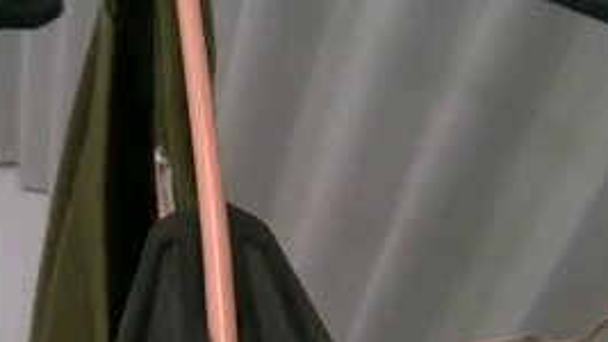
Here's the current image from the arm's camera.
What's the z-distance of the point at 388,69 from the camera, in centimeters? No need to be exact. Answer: 131 cm
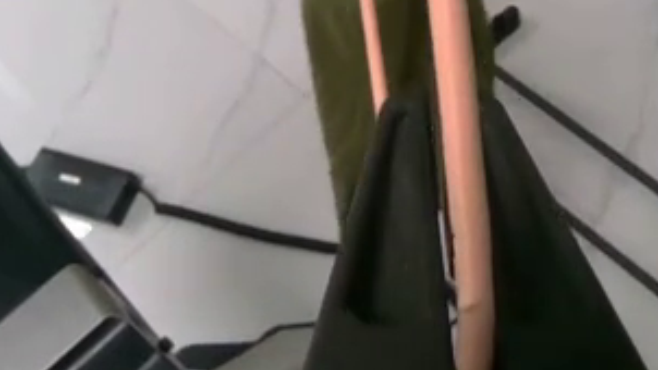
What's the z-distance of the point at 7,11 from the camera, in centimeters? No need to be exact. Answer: 157 cm
